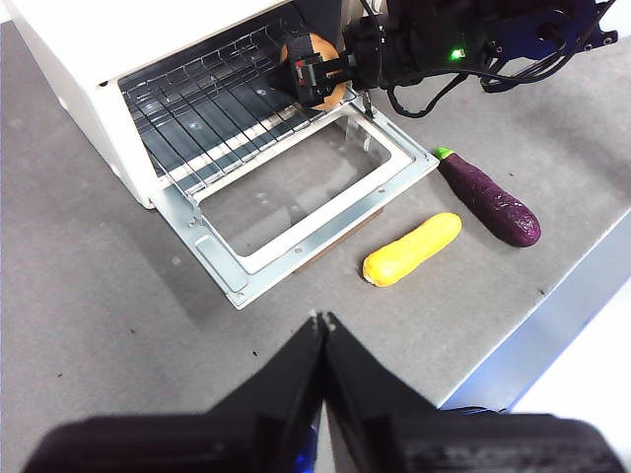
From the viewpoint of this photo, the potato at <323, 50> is 48 cm away.
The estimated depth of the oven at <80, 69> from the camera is 34 cm.
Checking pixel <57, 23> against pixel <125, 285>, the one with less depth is pixel <57, 23>.
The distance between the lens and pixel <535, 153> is 60 cm.
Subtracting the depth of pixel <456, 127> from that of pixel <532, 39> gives -27 cm.
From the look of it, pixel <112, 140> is 40 cm from the camera.
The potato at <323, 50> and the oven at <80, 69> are 24 cm apart.
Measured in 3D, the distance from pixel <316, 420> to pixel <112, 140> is 37 cm.
